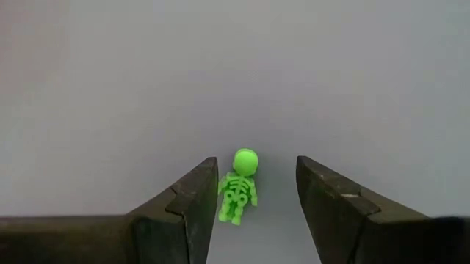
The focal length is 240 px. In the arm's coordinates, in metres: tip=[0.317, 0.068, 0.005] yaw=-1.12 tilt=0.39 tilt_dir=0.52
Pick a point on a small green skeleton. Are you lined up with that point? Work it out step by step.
Small green skeleton: at (237, 182)
Going straight down, the gripper lands at: (256, 171)
Error right in the image ≈ -0.008 m
Error up in the image ≈ -0.006 m
Image right, in the arm's axes = (cos(yaw), sin(yaw)) = (cos(-1.12), sin(-1.12)) = (0.436, -0.900)
Image up, in the arm's axes = (-sin(yaw), cos(yaw)) = (0.900, 0.436)
Move = error right × image right + error up × image up = -0.008 × (0.436, -0.900) + (-0.006) × (0.900, 0.436) = (-0.009, 0.005) m
Target = tip + move = (0.317, 0.068) + (-0.009, 0.005) = (0.308, 0.073) m
Distance to move = √((-0.009)² + 0.005²) = 0.010 m
Lined up (within 0.02 m)? 0.010 < 0.02, so yes
